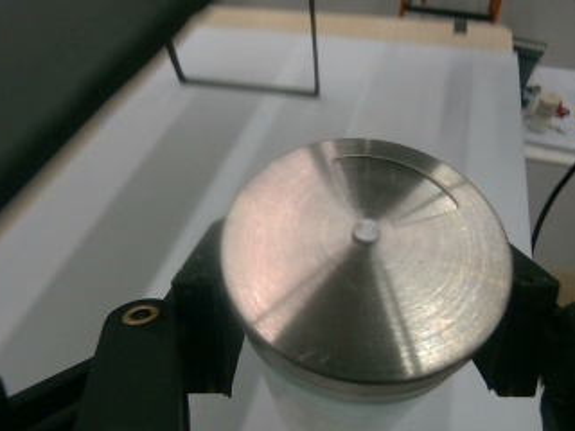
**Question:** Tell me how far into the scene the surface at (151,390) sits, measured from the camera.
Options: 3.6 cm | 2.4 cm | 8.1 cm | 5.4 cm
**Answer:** 5.4 cm

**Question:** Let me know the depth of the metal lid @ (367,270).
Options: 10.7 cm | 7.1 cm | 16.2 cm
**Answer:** 7.1 cm

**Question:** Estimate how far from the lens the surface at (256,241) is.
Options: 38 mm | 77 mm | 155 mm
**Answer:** 77 mm

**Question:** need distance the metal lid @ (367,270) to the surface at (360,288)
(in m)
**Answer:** 0.004 m.

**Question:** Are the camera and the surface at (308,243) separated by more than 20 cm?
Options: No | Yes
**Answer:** No

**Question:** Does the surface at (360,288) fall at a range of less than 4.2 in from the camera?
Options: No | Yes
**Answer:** Yes

